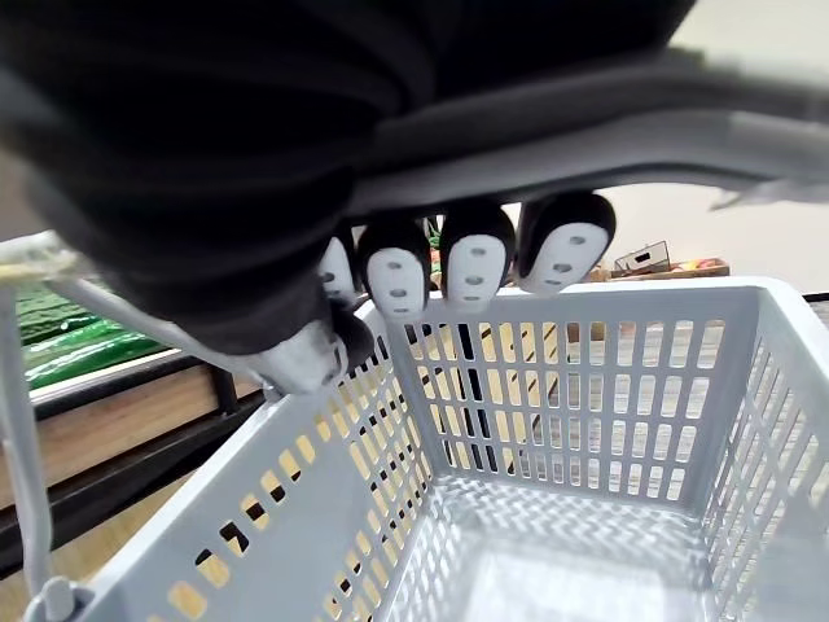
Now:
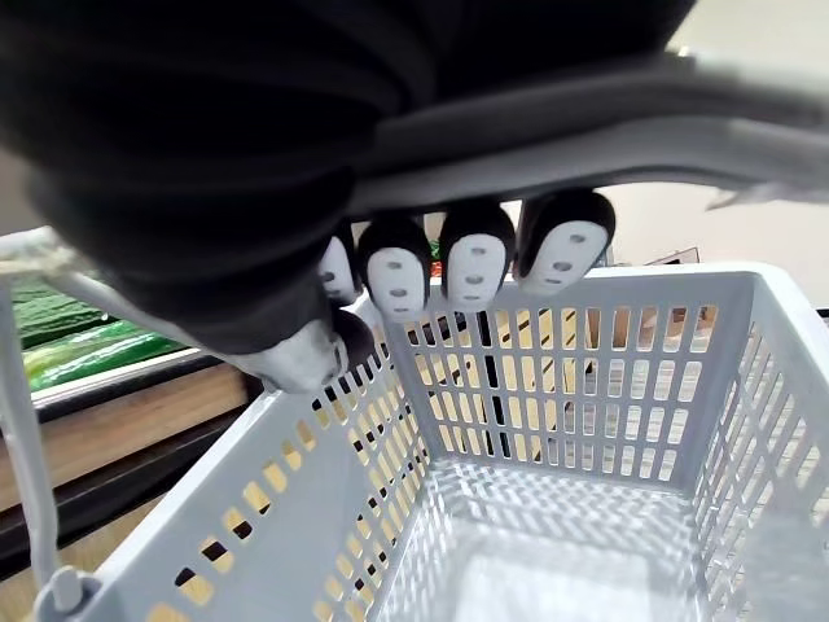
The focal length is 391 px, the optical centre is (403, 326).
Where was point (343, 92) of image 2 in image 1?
on the gripper
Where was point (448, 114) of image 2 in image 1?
on the gripper
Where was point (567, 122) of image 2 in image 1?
on the gripper
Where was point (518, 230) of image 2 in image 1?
on the gripper
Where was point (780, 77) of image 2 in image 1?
on the gripper
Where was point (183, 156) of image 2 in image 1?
on the gripper
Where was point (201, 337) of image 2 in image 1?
on the gripper
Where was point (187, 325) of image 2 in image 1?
on the gripper
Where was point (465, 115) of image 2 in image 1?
on the gripper
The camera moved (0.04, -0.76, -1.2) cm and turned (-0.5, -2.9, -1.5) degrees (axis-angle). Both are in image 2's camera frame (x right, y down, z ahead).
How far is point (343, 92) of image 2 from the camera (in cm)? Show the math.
In image 1: it moves with the camera, so can't triangulate
Depth by eye ≈ 5.3 cm
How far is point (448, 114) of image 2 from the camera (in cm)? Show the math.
In image 1: it moves with the camera, so can't triangulate
Depth by eye ≈ 6.2 cm
